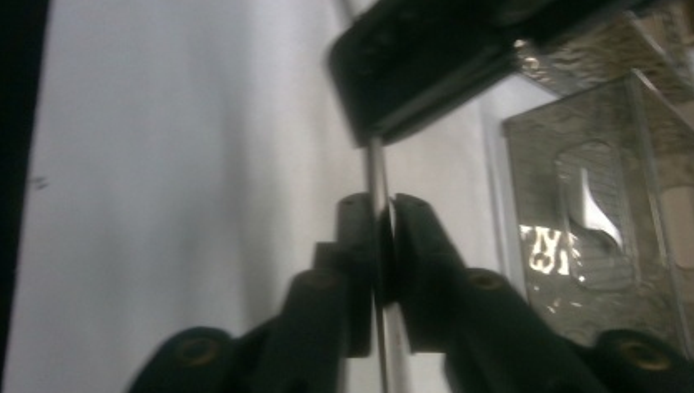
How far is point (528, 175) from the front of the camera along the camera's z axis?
22.9 centimetres

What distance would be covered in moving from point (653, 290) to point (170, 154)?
222 mm

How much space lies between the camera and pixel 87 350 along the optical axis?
0.091m

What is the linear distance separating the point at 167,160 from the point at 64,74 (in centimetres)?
3.4

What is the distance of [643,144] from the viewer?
0.598 feet

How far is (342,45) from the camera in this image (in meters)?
0.082

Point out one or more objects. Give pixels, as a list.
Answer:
- thin handle [378, 169]

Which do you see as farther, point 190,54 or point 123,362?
point 190,54

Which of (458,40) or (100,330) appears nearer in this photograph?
(458,40)

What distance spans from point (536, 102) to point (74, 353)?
32.3 centimetres

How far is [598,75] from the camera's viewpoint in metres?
0.287

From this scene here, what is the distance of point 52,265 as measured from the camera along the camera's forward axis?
90mm

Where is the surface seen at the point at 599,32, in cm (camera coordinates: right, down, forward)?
(16.2, -10.5, 23.0)

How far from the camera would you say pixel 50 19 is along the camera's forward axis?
3.90 inches

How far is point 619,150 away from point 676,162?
25.7 cm

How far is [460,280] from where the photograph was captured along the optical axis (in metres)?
0.065

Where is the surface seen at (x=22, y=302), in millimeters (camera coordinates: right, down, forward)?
(-77, 25, 86)
